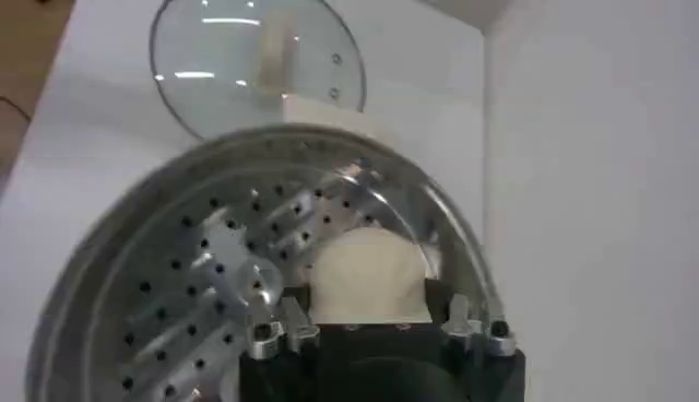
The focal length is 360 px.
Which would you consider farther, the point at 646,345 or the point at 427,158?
the point at 427,158

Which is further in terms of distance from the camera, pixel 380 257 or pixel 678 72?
pixel 678 72

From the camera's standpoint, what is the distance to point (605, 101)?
0.425 m

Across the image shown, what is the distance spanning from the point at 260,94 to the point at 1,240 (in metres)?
0.319

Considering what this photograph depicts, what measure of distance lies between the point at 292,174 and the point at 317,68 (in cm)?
26.9

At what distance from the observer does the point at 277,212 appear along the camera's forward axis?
0.303 meters

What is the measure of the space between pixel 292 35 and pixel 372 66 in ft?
0.427

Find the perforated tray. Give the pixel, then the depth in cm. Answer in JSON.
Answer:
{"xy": [164, 316], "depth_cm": 25.5}

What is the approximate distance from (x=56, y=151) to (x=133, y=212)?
0.267m

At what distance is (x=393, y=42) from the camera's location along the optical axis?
585mm

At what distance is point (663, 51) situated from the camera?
0.376 m

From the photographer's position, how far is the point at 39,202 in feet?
1.209

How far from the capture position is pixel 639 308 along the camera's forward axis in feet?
1.144

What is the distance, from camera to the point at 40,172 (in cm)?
37.5

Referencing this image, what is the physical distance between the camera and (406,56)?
588 millimetres

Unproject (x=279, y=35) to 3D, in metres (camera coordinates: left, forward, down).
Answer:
(0.095, 0.459, -0.221)

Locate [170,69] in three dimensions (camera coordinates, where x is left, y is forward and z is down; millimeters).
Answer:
(230, 448, -173)

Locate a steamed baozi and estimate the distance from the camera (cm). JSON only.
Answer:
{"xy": [369, 276], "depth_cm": 19.2}

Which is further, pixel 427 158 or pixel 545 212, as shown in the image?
pixel 427 158
